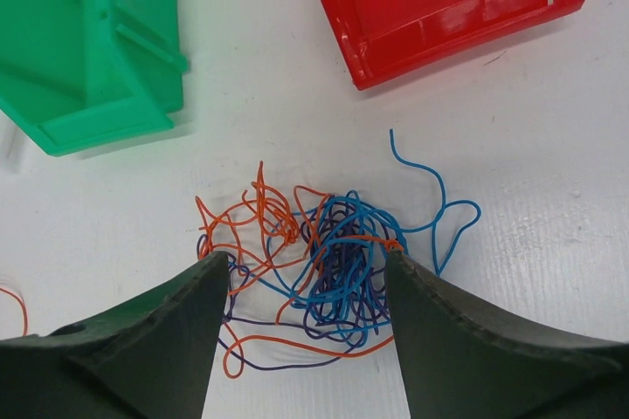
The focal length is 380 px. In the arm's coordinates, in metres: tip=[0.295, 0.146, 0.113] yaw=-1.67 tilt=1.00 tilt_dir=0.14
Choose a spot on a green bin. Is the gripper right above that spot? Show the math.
Green bin: pixel (81, 61)
Where the gripper would land: (357, 252)
Gap right in the image ≈ -0.244 m
Gap up in the image ≈ 0.165 m
Image right, in the arm's axes = (cos(yaw), sin(yaw)) = (cos(-1.67), sin(-1.67)) = (-0.099, -0.995)
Image up, in the arm's axes = (-sin(yaw), cos(yaw)) = (0.995, -0.099)
Move = gap right × image right + gap up × image up = -0.244 × (-0.099, -0.995) + 0.165 × (0.995, -0.099) = (0.188, 0.226) m
Target = tip + move = (0.295, 0.146) + (0.188, 0.226) = (0.483, 0.372) m
Distance to move = √(0.188² + 0.226²) = 0.294 m
Lined up (within 0.02 m)? 0.294 ≥ 0.02, so no
